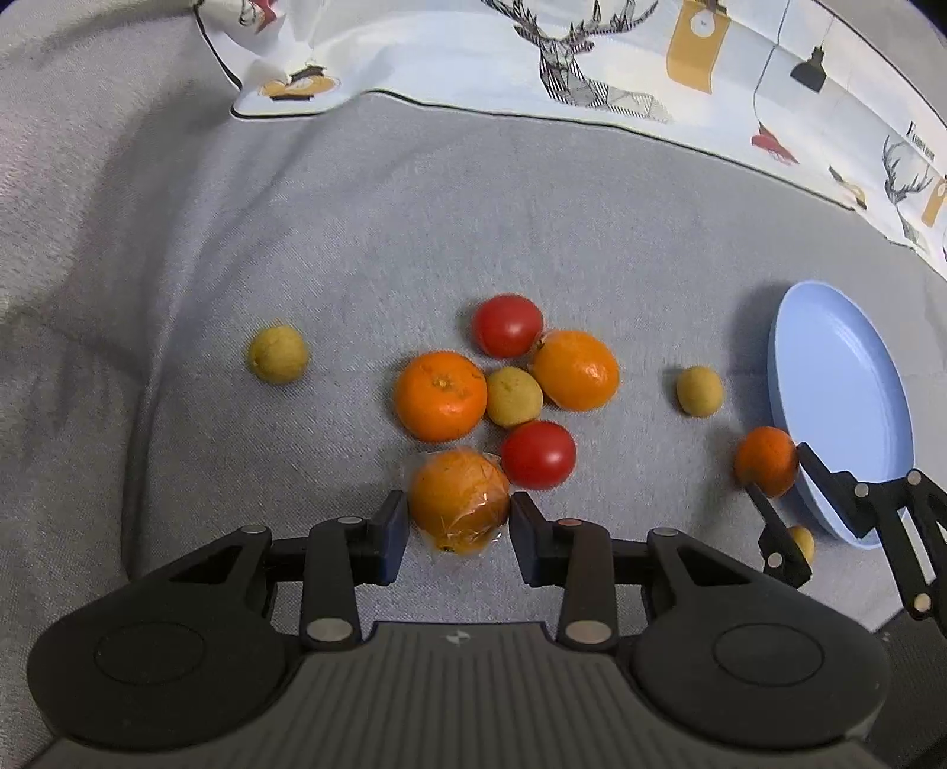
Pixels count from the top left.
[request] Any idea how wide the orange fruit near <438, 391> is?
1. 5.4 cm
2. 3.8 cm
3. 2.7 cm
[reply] 2.
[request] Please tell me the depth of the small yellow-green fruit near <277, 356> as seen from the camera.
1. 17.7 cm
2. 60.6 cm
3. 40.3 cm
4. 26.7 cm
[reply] 1.
